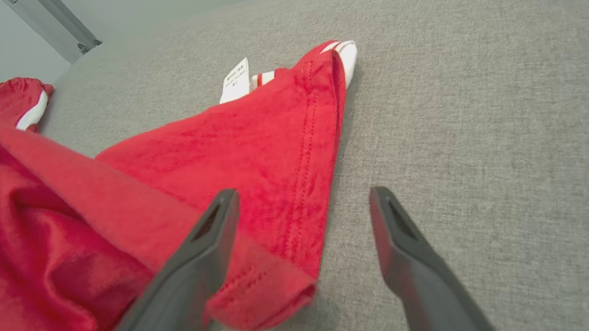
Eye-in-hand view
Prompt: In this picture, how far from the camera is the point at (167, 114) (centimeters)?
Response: Approximately 28.6 cm.

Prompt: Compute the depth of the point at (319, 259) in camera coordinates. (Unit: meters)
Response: The point at (319, 259) sits about 0.156 m away.

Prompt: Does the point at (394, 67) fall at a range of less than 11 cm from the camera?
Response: Nope.

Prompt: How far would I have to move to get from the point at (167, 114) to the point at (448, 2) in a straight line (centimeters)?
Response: Approximately 24.0 cm.

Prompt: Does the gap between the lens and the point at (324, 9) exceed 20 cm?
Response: Yep.

